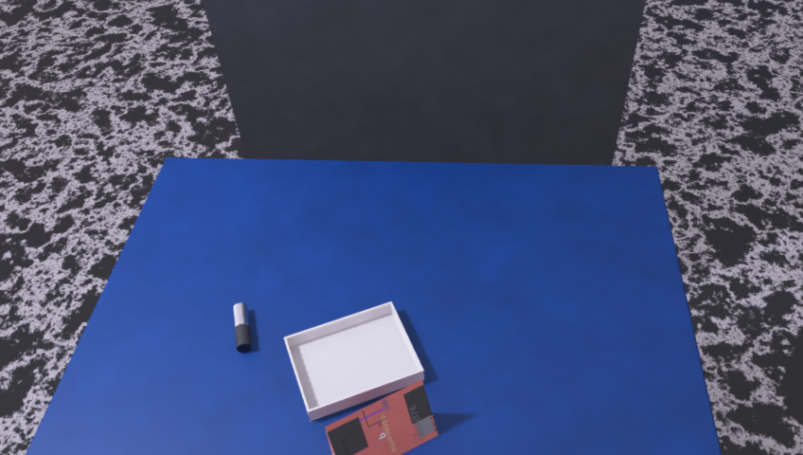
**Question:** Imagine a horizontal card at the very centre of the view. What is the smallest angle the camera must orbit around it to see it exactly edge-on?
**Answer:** 46°

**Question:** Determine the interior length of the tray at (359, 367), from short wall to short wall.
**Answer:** 10.4 cm

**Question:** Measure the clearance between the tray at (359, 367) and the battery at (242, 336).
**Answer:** 3.2 cm

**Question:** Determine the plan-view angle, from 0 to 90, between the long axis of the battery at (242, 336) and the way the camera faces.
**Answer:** 10°

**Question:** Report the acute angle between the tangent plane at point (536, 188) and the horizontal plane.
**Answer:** 0°

